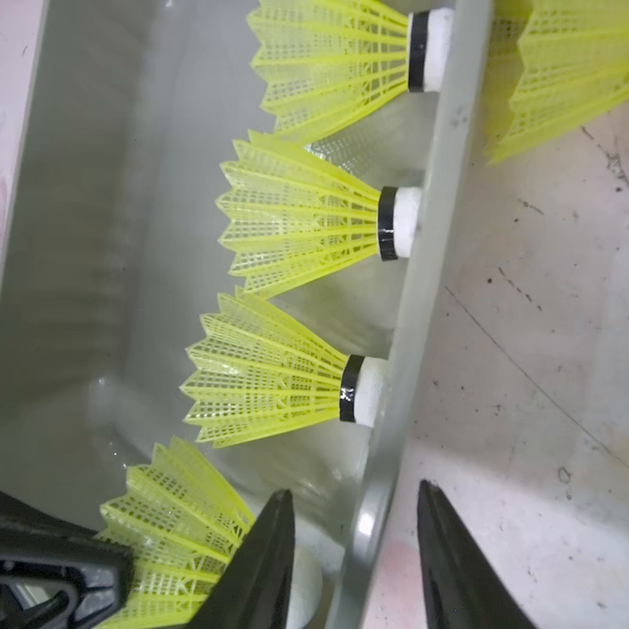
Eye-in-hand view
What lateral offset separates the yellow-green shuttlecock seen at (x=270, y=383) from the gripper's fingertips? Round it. Just about 3 cm to the left.
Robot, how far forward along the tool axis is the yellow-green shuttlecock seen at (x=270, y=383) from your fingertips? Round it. Roughly 4 cm ahead of the tips.
